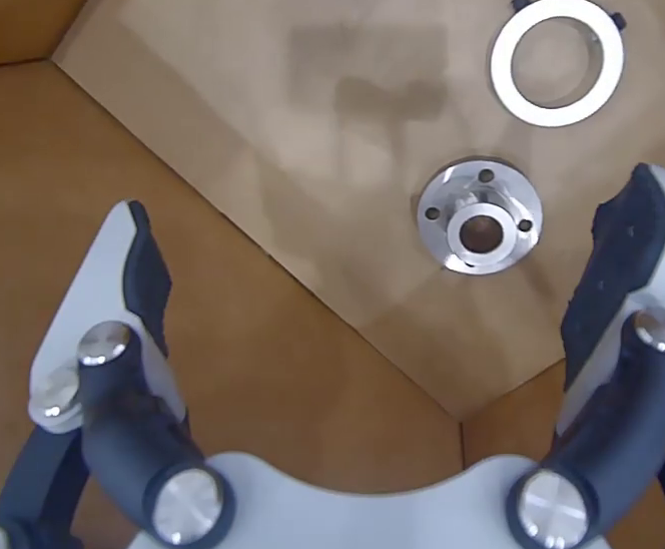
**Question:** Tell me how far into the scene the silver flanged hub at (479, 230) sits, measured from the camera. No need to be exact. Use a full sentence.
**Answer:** From where the picture was taken, the silver flanged hub at (479, 230) is about 0.21 metres away.

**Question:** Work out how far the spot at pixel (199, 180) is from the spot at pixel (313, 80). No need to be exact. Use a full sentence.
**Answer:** The spot at pixel (199, 180) and the spot at pixel (313, 80) are 0.08 metres apart.

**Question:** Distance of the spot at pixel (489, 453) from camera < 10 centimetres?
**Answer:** no

